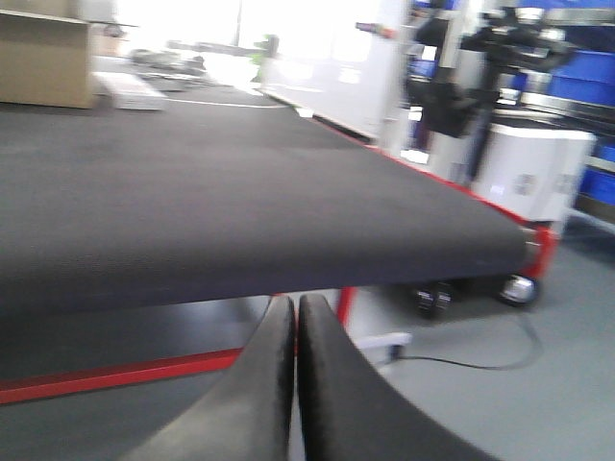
camera to the spot at x=98, y=111 distance pls
I need it in centimeters. Reply in plain English.

That's 138.2 cm.

distance from camera to the spot at x=28, y=285 (centimeters)? Reply in plain English.

Approximately 52.9 cm.

Which of these two is further from the camera: the spot at x=402, y=53, the spot at x=160, y=193? Reply in plain English.

Looks like the spot at x=402, y=53.

How far from the spot at x=98, y=111 is the spot at x=160, y=193 (centimeters)? Reply in plain English.

approx 74.3 cm

Is the camera more than 38 cm away from the spot at x=149, y=259? Return a boolean.

true

Please tell me the depth of the spot at x=244, y=147 as seen from the camera. I need it in centimeters. Reply in plain English.

Roughly 118.2 cm from the viewpoint.

Distance of the spot at x=415, y=272 from the lens (centimeters)? Reply in plain English.

Its depth is about 73.7 cm.

Between the spot at x=149, y=259 and the spot at x=28, y=285, how far is it (centimeters)? Reply in plain English.

It's about 13.1 cm.

